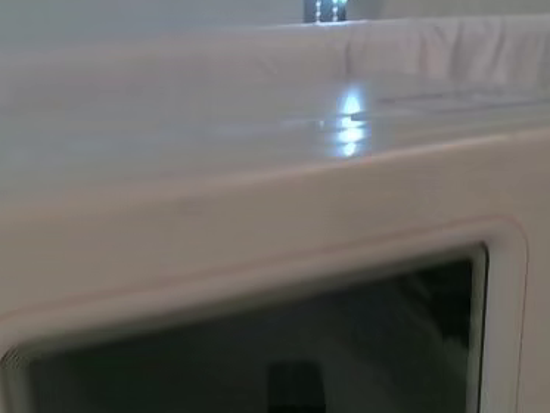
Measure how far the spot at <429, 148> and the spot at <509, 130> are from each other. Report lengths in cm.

5.3

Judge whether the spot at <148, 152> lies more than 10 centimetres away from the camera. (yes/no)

yes

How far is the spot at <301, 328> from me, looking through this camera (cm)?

26.1

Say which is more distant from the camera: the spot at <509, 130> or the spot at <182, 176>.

spot at <509, 130>

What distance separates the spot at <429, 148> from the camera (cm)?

26.1

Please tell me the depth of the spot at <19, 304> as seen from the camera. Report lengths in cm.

20.1

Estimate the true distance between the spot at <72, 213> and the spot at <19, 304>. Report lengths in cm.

3.7

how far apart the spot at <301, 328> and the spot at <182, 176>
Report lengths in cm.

8.9

